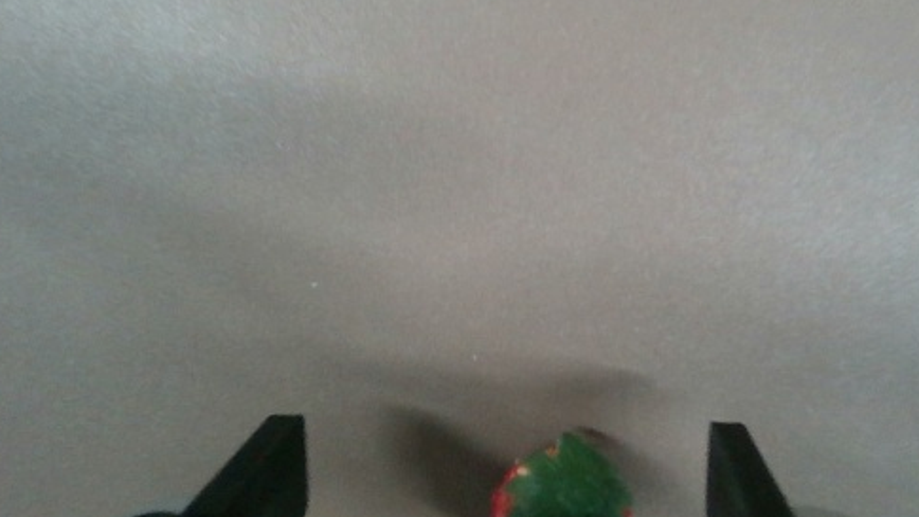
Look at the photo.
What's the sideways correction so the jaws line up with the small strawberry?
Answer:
right by 0.5 inches
